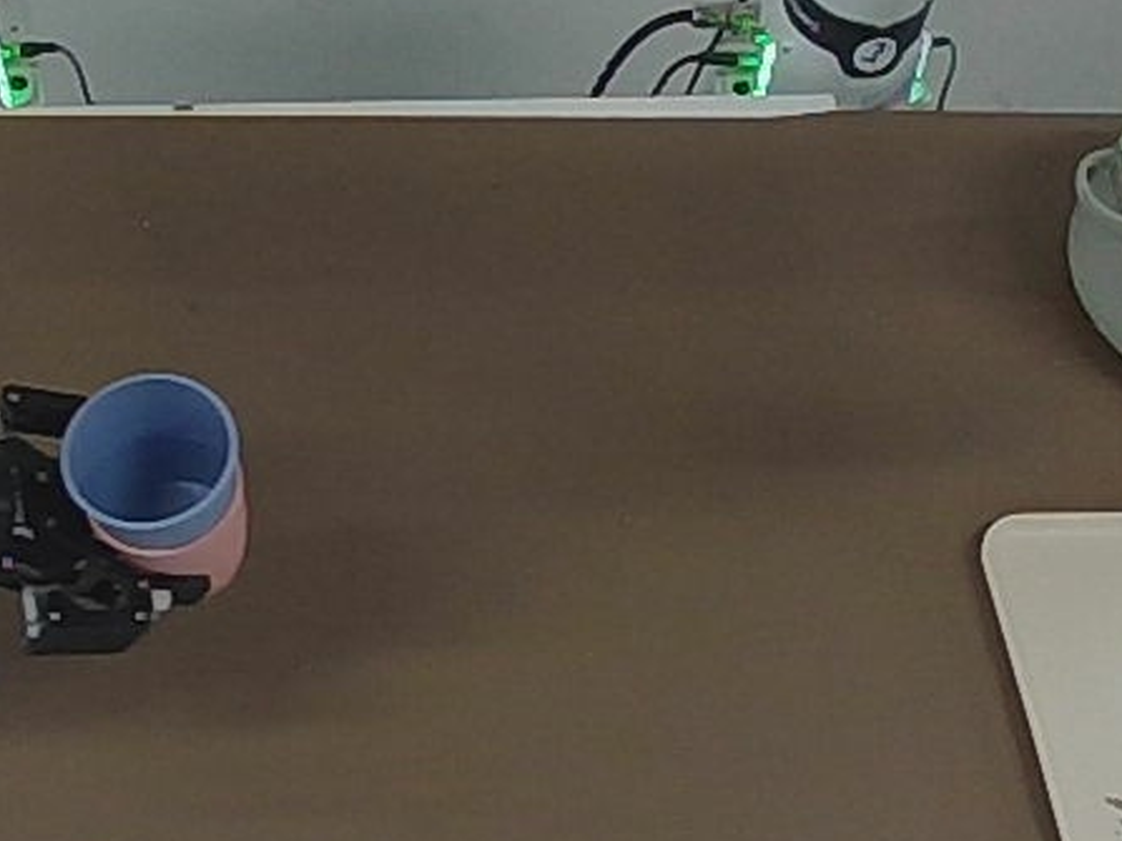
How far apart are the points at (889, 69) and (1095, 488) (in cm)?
44.9
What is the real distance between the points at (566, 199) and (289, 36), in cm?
87.7
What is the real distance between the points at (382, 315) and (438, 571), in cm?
21.9
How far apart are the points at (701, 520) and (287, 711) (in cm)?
30.6
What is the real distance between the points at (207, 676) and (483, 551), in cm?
19.8
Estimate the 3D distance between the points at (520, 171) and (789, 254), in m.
0.217
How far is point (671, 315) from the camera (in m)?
1.134
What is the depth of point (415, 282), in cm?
114.6
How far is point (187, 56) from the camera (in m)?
2.002
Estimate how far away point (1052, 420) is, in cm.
107.9
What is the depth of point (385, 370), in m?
1.102
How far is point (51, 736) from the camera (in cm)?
93.4
